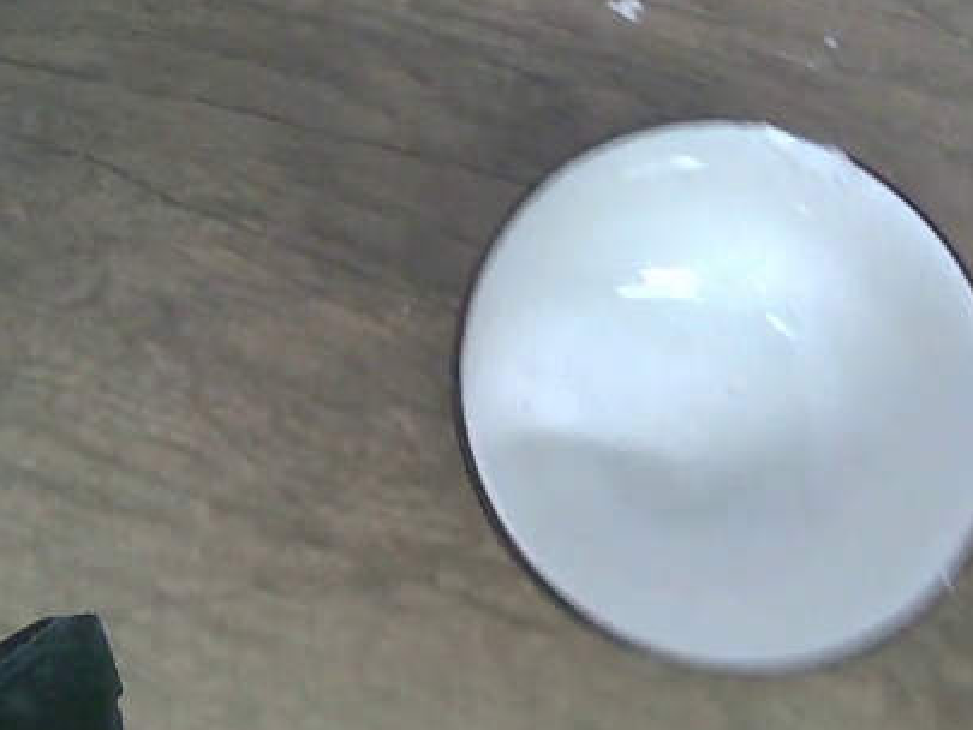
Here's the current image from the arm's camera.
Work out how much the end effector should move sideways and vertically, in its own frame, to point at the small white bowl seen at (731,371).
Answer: right 47 millimetres, down 40 millimetres
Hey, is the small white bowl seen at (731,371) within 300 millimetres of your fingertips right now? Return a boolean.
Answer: true
